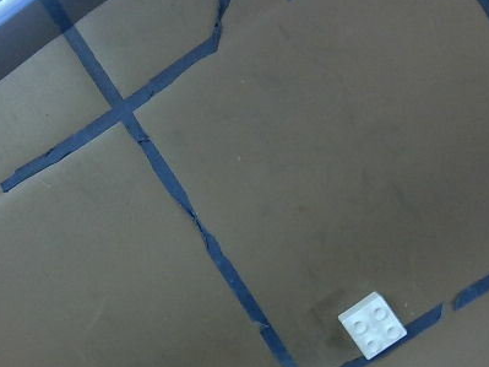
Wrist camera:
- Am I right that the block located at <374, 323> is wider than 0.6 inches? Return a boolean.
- True
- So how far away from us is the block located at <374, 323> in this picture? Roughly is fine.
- 38 centimetres, roughly.
